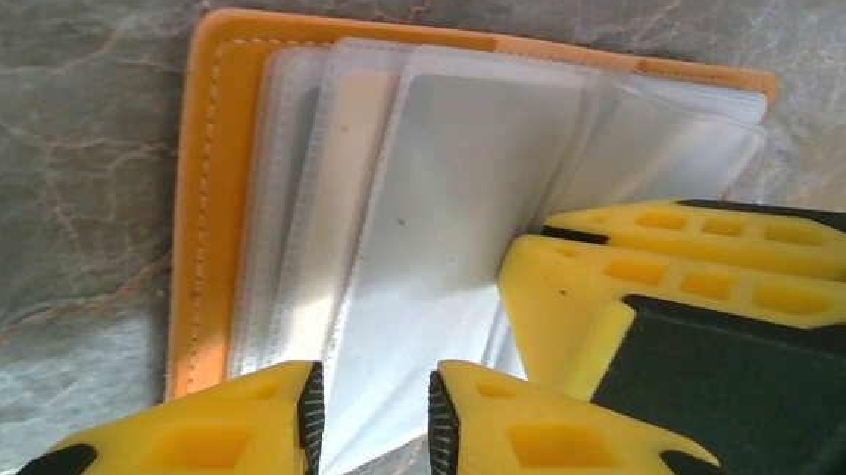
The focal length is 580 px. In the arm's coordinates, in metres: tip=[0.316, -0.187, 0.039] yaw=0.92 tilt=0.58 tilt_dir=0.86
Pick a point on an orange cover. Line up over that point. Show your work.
Orange cover: at (233, 41)
Where the gripper would land: (319, 319)
Error right in the image: about -0.008 m
Error up in the image: about 0.053 m
Image right, in the arm's axes = (cos(yaw), sin(yaw)) = (cos(0.92), sin(0.92)) = (0.606, 0.796)
Image up, in the arm's axes = (-sin(yaw), cos(yaw)) = (-0.796, 0.606)
Move = error right * image right + error up * image up = -0.008 * (0.606, 0.796) + 0.053 * (-0.796, 0.606) = (-0.047, 0.026) m
Target = tip + move = (0.316, -0.187) + (-0.047, 0.026) = (0.269, -0.161) m
Distance to move = sqrt((-0.047)^2 + 0.026^2) = 0.054 m
Lined up already (within 0.02 m)? 0.054 >= 0.02, so no
